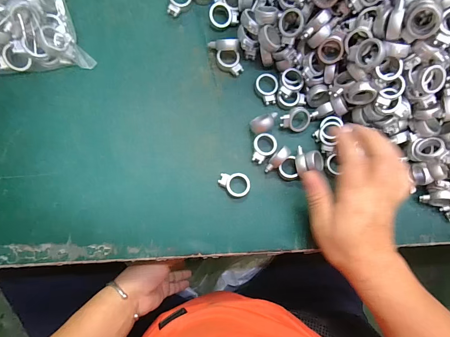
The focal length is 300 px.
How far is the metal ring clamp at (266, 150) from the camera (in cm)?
33.0
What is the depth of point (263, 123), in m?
0.321
